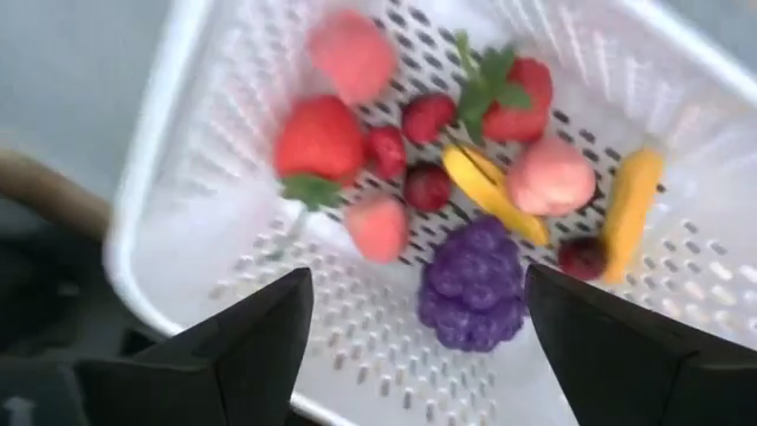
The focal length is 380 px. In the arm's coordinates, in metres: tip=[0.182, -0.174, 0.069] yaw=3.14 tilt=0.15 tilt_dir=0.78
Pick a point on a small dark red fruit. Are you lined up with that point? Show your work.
Small dark red fruit: pixel (427, 181)
Where the gripper would land: (422, 192)
Offset right in the picture ≈ 0.003 m
Offset up in the picture ≈ 0.004 m
Picture right, in the arm's axes = (cos(yaw), sin(yaw)) = (cos(3.14), sin(3.14)) = (-1.000, 0.002)
Picture up, in the arm's axes = (-sin(yaw), cos(yaw)) = (-0.002, -1.000)
Move = offset right * picture right + offset up * picture up = 0.003 * (-1.000, 0.002) + 0.004 * (-0.002, -1.000) = (-0.003, -0.004) m
Target = tip + move = (0.182, -0.174) + (-0.003, -0.004) = (0.179, -0.178) m
Distance to move = sqrt((-0.003)^2 + (-0.004)^2) = 0.005 m
Lined up (within 0.02 m)? 0.005 < 0.02, so yes
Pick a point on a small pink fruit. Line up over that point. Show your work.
Small pink fruit: pixel (374, 217)
Where the gripper would land: (422, 192)
Offset right in the picture ≈ -0.021 m
Offset up in the picture ≈ -0.012 m
Picture right, in the arm's axes = (cos(yaw), sin(yaw)) = (cos(3.14), sin(3.14)) = (-1.000, 0.002)
Picture up, in the arm's axes = (-sin(yaw), cos(yaw)) = (-0.002, -1.000)
Move = offset right * picture right + offset up * picture up = -0.021 * (-1.000, 0.002) + (-0.012) * (-0.002, -1.000) = (0.021, 0.012) m
Target = tip + move = (0.182, -0.174) + (0.021, 0.012) = (0.203, -0.162) m
Distance to move = sqrt(0.021^2 + 0.012^2) = 0.024 m
Lined up before moving (within 0.02 m)? 0.024 >= 0.02, so no
